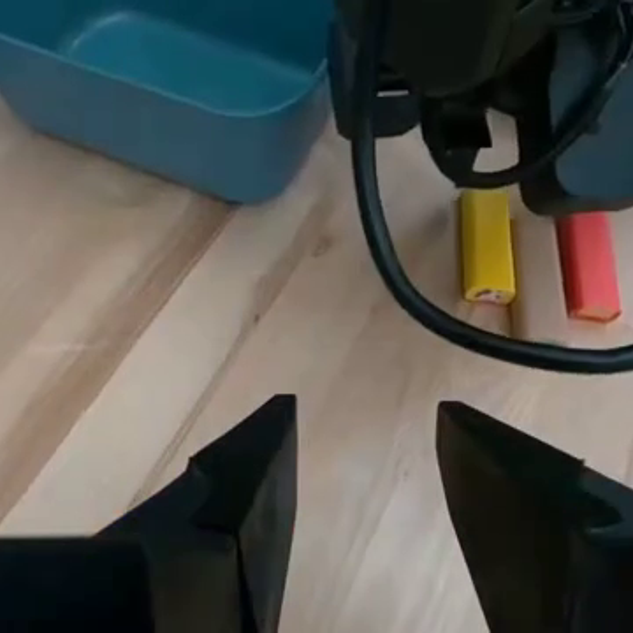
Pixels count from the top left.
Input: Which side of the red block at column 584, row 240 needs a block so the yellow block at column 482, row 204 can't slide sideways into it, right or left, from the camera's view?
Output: Left.
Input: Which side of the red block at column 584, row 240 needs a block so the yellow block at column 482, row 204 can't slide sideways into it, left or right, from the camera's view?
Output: Left.
